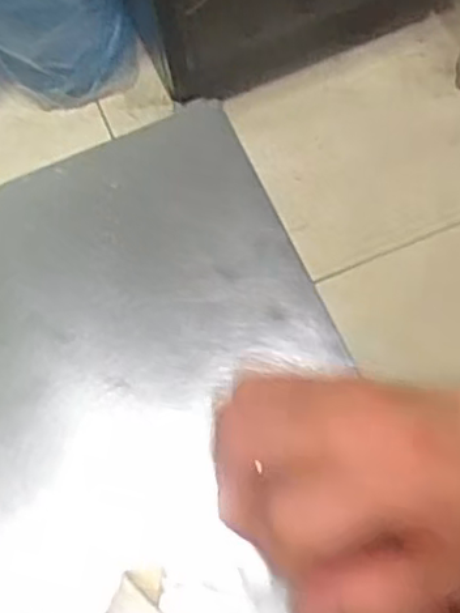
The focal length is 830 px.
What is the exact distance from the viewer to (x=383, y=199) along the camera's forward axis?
147.5 centimetres

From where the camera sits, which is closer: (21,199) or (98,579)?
(98,579)

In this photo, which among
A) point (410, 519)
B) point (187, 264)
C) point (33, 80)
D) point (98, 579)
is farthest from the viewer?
point (33, 80)

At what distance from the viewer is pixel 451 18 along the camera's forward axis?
5.182 feet

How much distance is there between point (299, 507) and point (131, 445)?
0.291 meters

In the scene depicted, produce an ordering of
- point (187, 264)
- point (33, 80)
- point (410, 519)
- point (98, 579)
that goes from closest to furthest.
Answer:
point (410, 519), point (98, 579), point (187, 264), point (33, 80)

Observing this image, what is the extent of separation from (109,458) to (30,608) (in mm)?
99

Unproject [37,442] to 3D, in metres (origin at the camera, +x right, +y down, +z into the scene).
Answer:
(-0.122, 0.087, 0.526)

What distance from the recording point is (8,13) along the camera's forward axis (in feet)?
4.438

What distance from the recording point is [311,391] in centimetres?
26.5

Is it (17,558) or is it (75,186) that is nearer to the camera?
(17,558)

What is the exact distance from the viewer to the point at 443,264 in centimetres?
150.1

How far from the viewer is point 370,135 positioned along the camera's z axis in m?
1.519

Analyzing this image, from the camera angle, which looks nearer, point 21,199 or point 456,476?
point 456,476

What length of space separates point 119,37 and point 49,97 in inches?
6.57

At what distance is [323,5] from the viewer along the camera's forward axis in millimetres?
1492

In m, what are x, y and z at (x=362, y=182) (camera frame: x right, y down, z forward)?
(0.238, -0.220, 1.485)

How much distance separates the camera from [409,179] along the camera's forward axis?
1483 mm

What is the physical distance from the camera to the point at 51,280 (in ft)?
1.806

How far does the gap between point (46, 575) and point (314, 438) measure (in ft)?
0.992

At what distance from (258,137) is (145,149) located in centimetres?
92.7

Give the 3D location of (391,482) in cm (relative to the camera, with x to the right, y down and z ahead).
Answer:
(4.9, 5.4, 24.8)

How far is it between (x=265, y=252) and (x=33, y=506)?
22.1 cm
